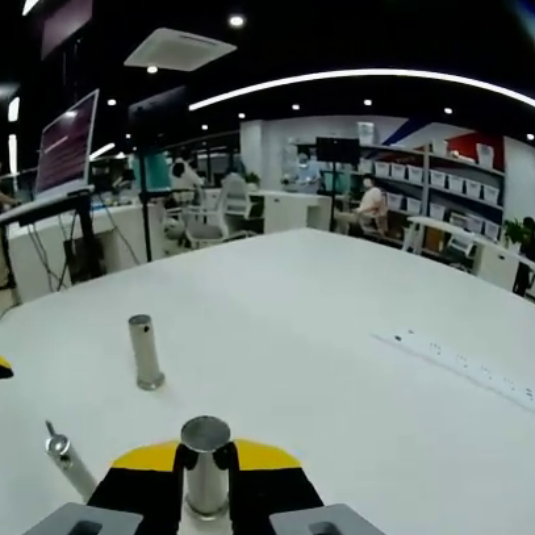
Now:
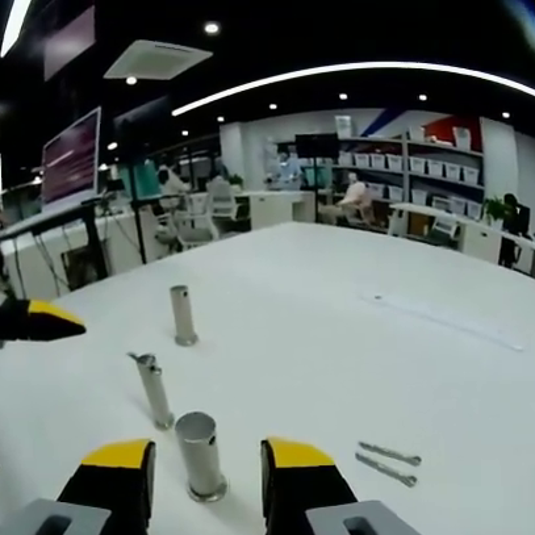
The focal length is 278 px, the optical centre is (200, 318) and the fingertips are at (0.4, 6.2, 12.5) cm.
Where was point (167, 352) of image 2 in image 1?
[124, 396]
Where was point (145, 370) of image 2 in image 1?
[56, 459]
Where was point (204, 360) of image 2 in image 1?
[168, 408]
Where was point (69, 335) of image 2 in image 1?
out of view
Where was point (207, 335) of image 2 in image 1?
[177, 373]
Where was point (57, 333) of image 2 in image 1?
out of view
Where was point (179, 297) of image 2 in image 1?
[139, 333]
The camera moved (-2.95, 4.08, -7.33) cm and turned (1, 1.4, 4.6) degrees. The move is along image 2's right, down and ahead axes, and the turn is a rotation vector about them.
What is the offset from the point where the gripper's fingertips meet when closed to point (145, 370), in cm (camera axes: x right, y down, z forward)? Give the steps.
In image 1: (56, 459)
Lens distortion: too large to triangulate
Estimated depth ≈ 17.7 cm
Right of the camera = (x - centre x) · depth / focal length = (145 - 200) · 17.7 / 278 = -3.5 cm
Down from the camera = (y - centre y) · depth / focal length = (370 - 318) · 17.7 / 278 = 3.3 cm
From the fingertips = (right, down, depth) - fingertips = (-3.5, 3.3, 17.7) - (0.4, 6.2, 12.5) = (-3.9, -2.9, 5.2) cm
If I closed now, would that point be between the fingertips? no
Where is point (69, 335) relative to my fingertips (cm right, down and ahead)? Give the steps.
In image 1: out of view, so can't triangulate
Estimated depth ≈ 18.9 cm
Right of the camera ≈ -9.7 cm
Down from the camera ≈ 1.3 cm
From the fingertips = (right, down, depth) - fingertips = (-9.7, 1.3, 18.9) - (0.4, 6.2, 12.5) = (-10.1, -4.9, 6.4) cm
If I closed now, would that point be between the fingertips? no
